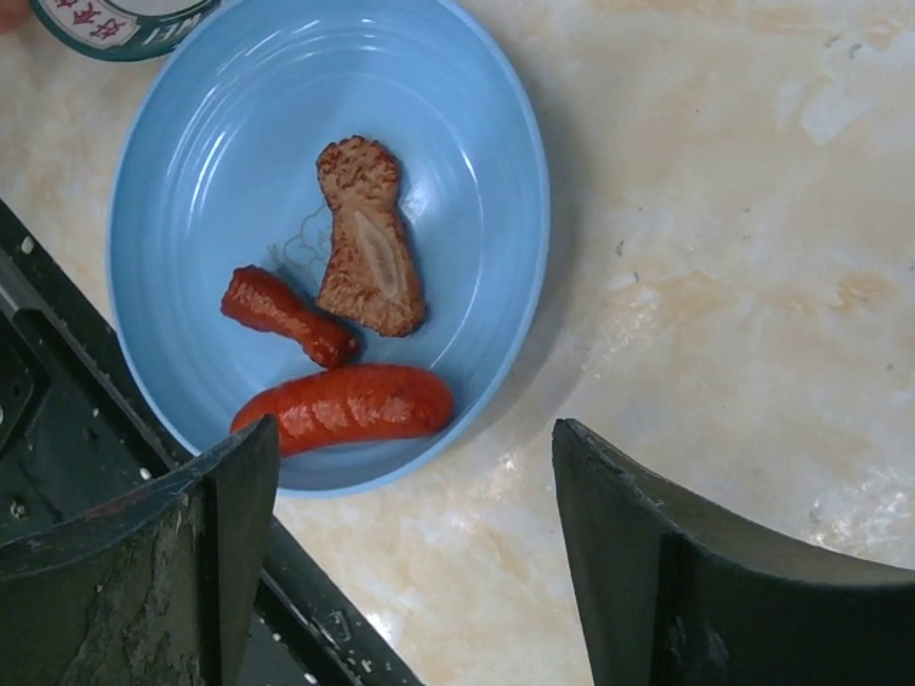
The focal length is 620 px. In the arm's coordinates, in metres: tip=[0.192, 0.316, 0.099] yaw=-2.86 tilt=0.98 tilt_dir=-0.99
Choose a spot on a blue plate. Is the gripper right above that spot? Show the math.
Blue plate: pixel (295, 75)
Where the gripper would land: (514, 413)
Error right in the image ~ -0.087 m
Error up in the image ~ 0.136 m
Image right, in the arm's axes = (cos(yaw), sin(yaw)) = (cos(-2.86), sin(-2.86)) = (-0.961, -0.278)
Image up, in the arm's axes = (-sin(yaw), cos(yaw)) = (0.278, -0.961)
Move = error right * image right + error up * image up = -0.087 * (-0.961, -0.278) + 0.136 * (0.278, -0.961) = (0.121, -0.107) m
Goal = tip + move = (0.192, 0.316) + (0.121, -0.107) = (0.313, 0.209) m
Distance to move = sqrt(0.121**2 + (-0.107)**2) = 0.162 m
Lined up (within 0.02 m)? 0.162 >= 0.02, so no
